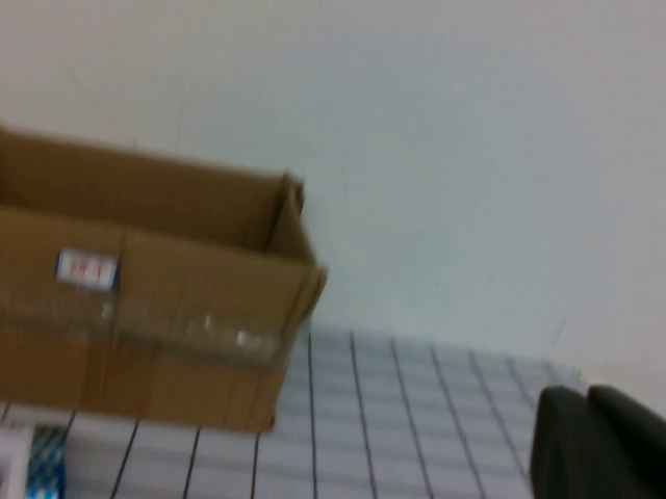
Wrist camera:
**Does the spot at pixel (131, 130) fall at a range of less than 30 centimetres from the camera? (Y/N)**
N

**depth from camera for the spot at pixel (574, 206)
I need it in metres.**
0.647 metres

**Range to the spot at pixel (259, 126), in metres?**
0.592 metres

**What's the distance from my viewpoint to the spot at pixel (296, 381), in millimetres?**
601 millimetres

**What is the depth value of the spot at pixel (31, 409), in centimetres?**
48.9 centimetres

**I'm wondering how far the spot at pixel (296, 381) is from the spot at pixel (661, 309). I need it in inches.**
16.7 inches

